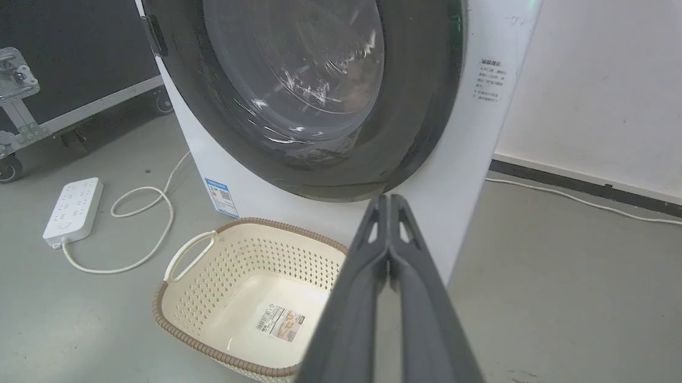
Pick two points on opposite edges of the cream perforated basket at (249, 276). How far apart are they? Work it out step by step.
Actual span ≈ 25.6 cm
Edges: (215, 360), (273, 221)
Span in pixels = √((273 − 215)² + (360 − 221)²) = 151 px
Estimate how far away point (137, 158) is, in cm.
100.5
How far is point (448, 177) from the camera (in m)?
0.441
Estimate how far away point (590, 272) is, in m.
0.708
